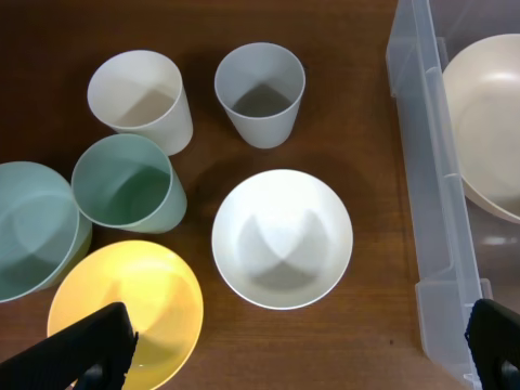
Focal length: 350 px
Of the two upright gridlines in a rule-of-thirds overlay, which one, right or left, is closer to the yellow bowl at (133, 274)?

left

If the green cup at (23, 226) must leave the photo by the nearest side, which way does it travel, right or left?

left

